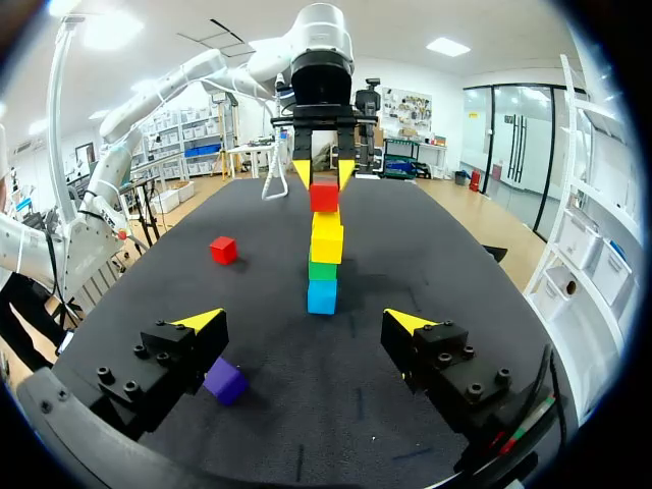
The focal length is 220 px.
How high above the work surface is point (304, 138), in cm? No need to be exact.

Its height is 17 cm.

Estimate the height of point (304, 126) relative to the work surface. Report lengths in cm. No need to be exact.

Its height is 19 cm.

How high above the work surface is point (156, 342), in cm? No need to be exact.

Its height is 13 cm.

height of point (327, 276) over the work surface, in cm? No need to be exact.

Its height is 4 cm.

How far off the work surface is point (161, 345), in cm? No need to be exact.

It's 13 cm up.

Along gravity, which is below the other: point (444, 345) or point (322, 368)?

It's point (322, 368).

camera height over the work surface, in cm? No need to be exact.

The camera is at 19 cm.

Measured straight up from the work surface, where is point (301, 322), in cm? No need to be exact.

It's 0 cm up.

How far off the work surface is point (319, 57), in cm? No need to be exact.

It's 27 cm up.

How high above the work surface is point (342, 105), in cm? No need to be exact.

It's 22 cm up.

